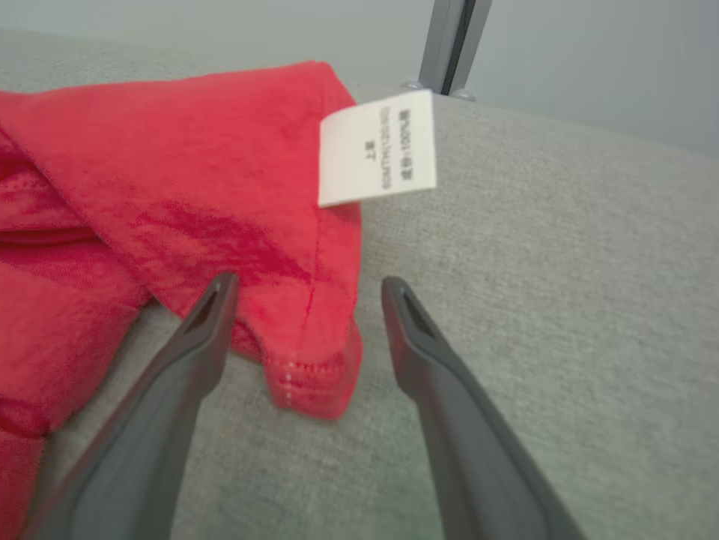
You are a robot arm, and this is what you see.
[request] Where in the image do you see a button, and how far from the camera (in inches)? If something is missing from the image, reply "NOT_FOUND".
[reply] NOT_FOUND
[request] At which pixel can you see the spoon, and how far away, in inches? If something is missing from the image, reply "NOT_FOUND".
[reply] NOT_FOUND
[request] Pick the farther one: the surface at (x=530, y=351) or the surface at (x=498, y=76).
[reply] the surface at (x=498, y=76)
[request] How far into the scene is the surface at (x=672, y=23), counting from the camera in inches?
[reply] 15.4 in
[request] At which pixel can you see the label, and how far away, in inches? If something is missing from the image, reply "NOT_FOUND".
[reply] (x=377, y=148), 3.7 in
